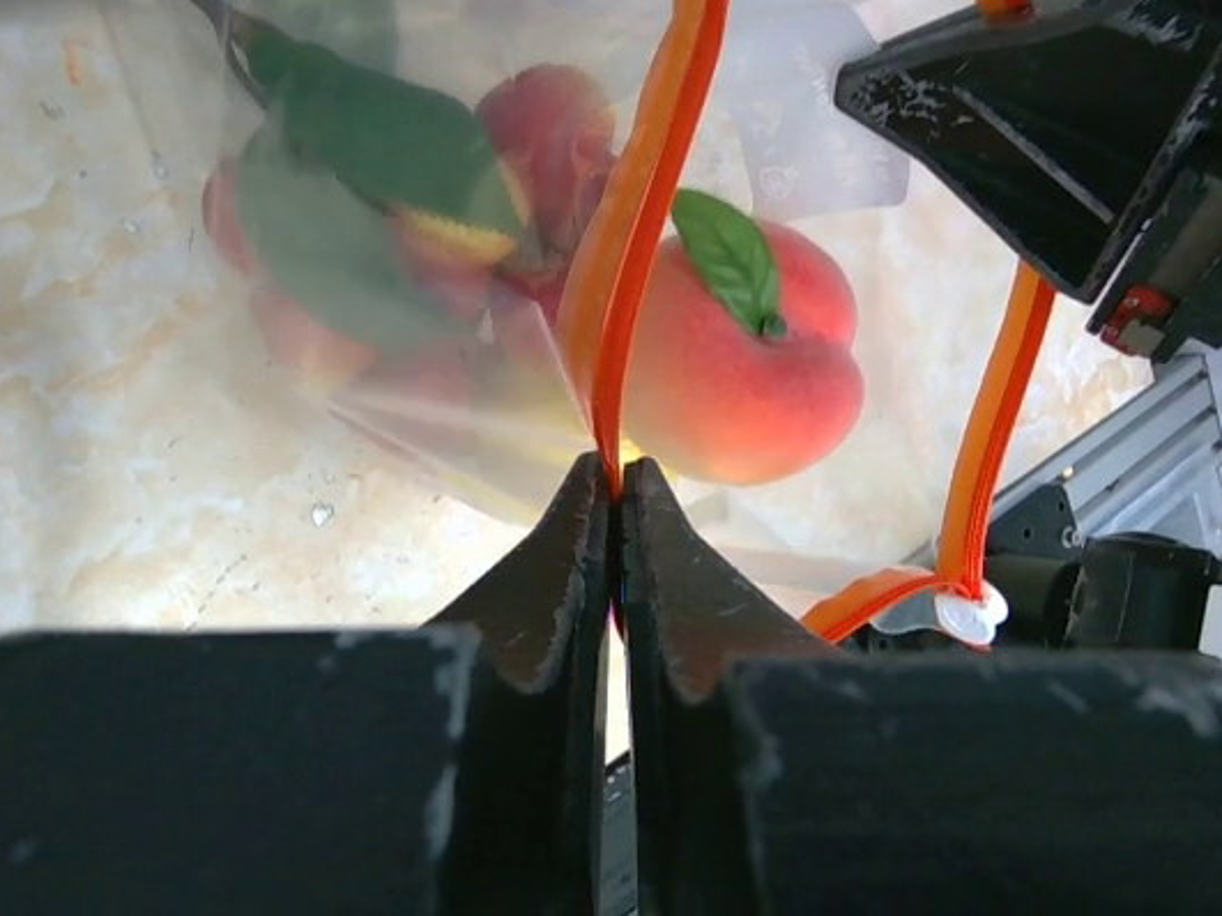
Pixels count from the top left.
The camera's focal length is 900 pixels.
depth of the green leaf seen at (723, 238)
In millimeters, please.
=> 223 mm
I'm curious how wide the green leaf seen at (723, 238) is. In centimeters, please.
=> 1.9 cm
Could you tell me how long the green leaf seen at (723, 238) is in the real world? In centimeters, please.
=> 4.1 cm
